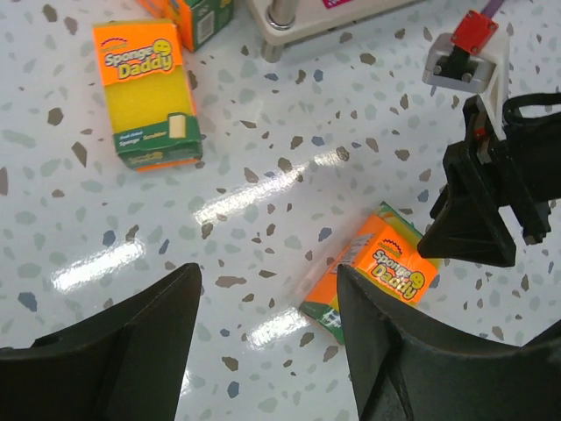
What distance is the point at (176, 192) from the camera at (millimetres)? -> Roughly 356 mm
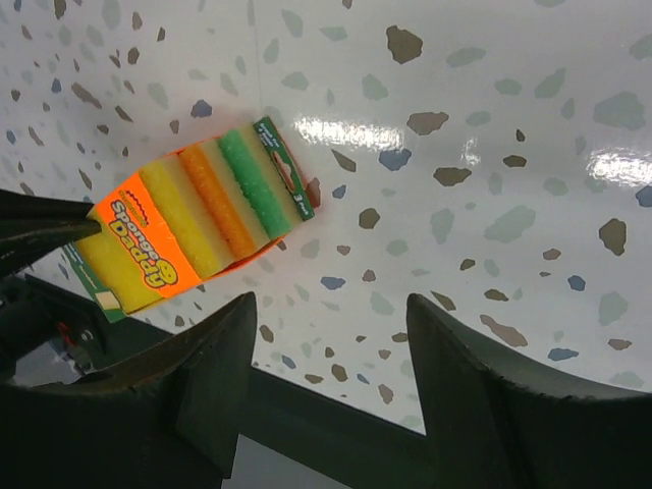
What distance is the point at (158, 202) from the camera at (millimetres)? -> Roughly 214 mm
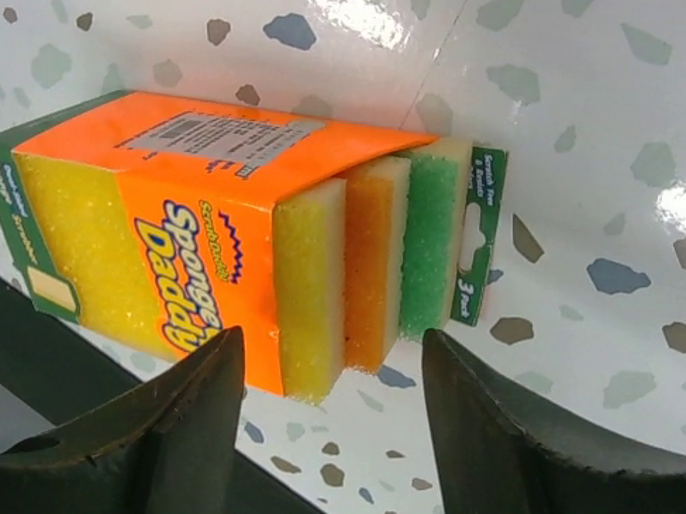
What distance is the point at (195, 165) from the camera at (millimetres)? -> Roughly 158 mm
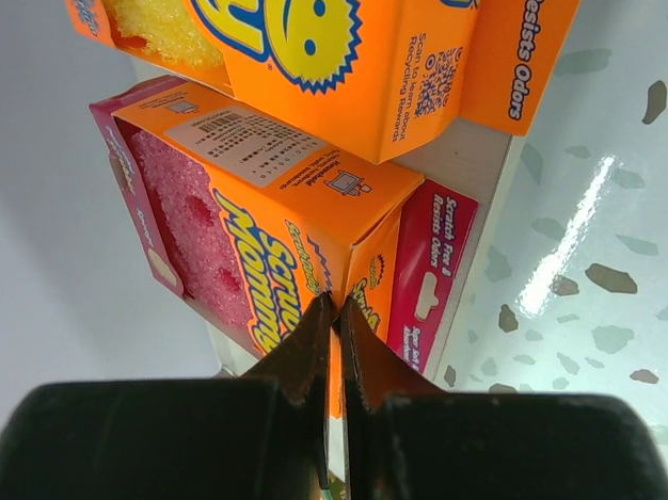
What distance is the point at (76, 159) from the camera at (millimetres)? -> Roughly 319 mm
